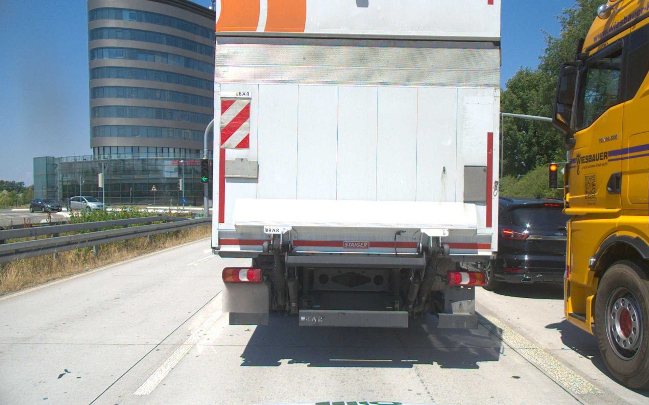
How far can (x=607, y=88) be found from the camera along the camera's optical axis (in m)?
5.58

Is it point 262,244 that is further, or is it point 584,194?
point 584,194

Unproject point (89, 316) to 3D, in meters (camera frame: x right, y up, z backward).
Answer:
(-3.16, -1.46, -7.18)

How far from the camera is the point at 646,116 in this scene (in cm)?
460

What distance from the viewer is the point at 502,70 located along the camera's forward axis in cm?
478

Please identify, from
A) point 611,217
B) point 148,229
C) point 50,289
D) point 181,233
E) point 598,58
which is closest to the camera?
point 611,217

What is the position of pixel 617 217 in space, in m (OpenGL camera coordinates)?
(2.65, -0.16, -5.03)

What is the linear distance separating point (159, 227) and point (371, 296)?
14.0 m

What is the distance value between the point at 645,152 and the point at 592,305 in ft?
5.22

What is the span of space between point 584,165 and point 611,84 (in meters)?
0.81

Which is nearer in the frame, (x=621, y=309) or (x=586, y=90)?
(x=621, y=309)

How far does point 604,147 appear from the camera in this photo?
207 inches

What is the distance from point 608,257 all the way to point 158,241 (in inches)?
600

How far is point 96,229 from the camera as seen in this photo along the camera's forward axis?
13927mm

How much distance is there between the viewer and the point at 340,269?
204 inches

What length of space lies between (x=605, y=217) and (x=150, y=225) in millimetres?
14281

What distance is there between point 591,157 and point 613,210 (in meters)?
0.68

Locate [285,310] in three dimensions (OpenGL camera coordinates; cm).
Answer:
(-41, -98, -503)

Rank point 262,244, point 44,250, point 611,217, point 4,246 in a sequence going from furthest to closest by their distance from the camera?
point 44,250 > point 4,246 > point 611,217 > point 262,244

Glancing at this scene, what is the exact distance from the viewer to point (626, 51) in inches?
200

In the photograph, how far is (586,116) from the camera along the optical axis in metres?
5.80

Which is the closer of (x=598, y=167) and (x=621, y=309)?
(x=621, y=309)

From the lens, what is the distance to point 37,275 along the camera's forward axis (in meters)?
10.2
